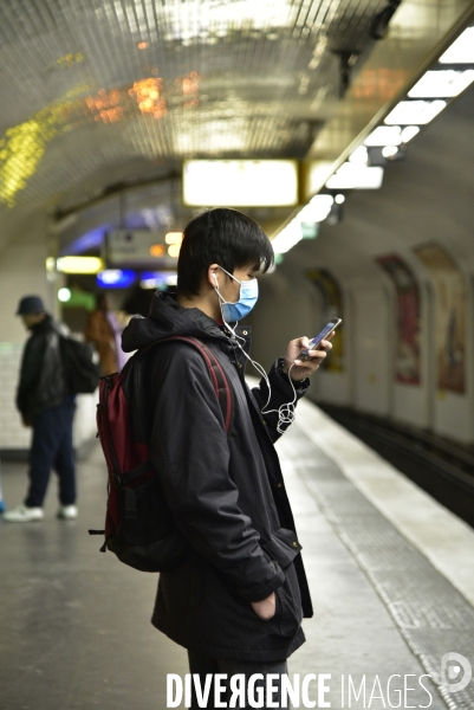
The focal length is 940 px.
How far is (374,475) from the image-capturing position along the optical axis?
8844 millimetres

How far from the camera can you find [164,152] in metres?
12.4

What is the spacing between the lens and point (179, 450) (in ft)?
6.81

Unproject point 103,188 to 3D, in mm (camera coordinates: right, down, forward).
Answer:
(-1972, -2451, 13836)

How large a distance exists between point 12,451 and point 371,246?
10.0m

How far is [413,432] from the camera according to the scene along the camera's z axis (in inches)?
689

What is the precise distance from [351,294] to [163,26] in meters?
16.8

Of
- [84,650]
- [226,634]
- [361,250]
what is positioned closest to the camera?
[226,634]

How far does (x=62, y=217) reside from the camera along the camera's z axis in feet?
39.9

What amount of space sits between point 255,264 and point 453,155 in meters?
8.35

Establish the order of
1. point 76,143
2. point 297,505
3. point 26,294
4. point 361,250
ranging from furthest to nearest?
point 361,250, point 26,294, point 76,143, point 297,505

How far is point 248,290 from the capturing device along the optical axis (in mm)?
2303

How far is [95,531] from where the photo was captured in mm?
2416

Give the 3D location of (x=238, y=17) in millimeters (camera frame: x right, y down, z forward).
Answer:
(9, -2493, 6926)

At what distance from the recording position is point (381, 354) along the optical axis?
2050 cm

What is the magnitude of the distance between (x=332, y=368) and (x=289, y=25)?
59.4 ft

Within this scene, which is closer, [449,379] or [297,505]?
[297,505]

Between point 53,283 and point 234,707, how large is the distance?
10.1 meters

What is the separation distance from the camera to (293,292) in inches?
1119

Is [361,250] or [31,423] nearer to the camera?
[31,423]

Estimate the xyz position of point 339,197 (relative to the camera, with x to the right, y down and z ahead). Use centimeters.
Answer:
(92, -141, 839)

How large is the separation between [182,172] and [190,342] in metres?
8.05

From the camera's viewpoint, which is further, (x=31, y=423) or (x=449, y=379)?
(x=449, y=379)
